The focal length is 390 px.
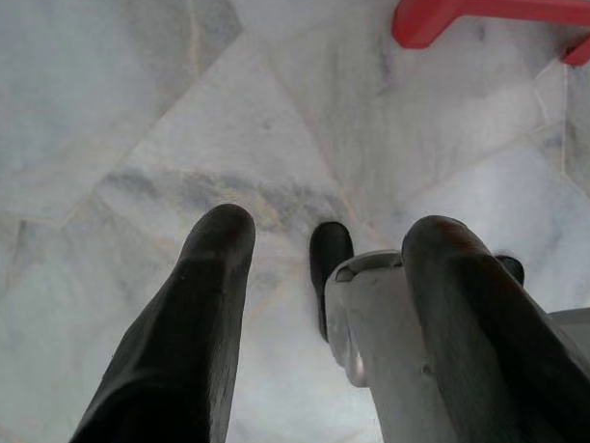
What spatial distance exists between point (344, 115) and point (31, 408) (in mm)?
720

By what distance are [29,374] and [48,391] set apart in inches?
1.66

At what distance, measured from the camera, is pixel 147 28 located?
643 mm

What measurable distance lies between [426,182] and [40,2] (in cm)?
70.1

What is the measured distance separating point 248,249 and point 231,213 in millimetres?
10

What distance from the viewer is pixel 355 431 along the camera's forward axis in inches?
26.27

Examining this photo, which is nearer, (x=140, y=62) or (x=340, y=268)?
(x=340, y=268)

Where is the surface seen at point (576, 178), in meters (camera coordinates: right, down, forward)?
(0.486, -0.075, 0.666)

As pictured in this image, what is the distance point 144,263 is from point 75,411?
0.918ft

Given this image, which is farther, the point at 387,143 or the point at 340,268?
the point at 387,143

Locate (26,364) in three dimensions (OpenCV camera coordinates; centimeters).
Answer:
(-45.0, 23.9, 66.6)

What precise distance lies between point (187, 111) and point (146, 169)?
117 mm

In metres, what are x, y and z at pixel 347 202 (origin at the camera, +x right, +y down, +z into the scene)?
(0.087, -0.033, 0.656)

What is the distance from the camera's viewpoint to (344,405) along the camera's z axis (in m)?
0.665

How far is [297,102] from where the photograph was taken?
0.649 metres

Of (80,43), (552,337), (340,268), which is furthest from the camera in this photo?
(80,43)

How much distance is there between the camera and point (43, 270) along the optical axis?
659mm

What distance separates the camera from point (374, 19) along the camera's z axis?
2.118 ft

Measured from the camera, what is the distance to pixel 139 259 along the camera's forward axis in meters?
0.657

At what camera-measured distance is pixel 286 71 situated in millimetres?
647

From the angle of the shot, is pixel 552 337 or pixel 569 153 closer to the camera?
pixel 552 337

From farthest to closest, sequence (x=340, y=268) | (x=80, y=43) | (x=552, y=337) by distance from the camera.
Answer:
(x=80, y=43) → (x=340, y=268) → (x=552, y=337)

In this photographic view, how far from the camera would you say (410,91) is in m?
0.651
